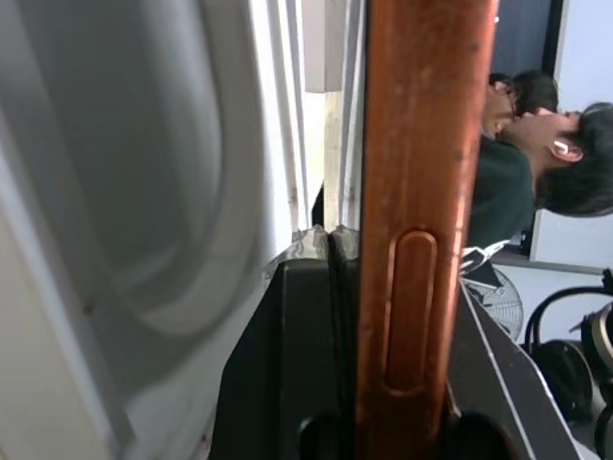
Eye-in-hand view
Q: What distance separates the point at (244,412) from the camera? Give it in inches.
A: approximately 2.4 inches
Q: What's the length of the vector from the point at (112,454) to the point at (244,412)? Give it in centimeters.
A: approximately 4.2 centimeters
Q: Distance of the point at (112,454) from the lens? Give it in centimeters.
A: approximately 9.0 centimeters
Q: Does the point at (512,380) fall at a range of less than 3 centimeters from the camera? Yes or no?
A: no
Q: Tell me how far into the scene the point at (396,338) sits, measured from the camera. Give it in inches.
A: approximately 2.2 inches
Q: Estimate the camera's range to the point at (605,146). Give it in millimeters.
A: approximately 938 millimeters
